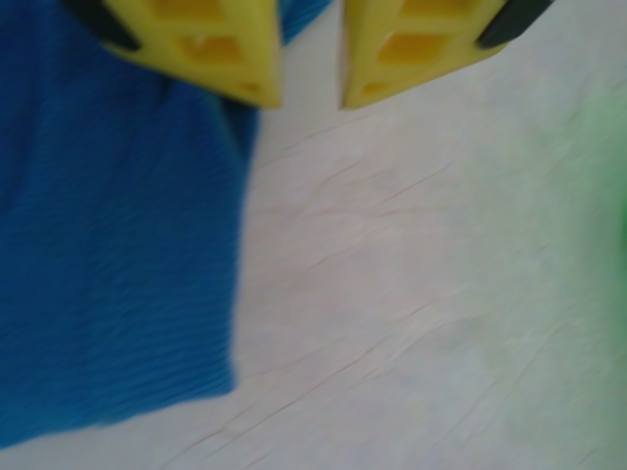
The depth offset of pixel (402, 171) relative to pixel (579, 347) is -5 cm.
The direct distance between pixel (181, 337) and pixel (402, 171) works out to 9 cm.
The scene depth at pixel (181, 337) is 9 cm.
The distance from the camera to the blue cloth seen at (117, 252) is 9 cm.
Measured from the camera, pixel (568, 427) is 18 cm away.
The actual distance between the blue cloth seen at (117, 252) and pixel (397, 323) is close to 9 cm.
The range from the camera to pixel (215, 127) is 10 cm.
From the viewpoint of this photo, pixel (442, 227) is 15 cm away.
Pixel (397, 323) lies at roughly 13 cm from the camera.
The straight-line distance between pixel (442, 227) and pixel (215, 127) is 9 cm.
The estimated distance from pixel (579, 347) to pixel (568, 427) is 4 cm.
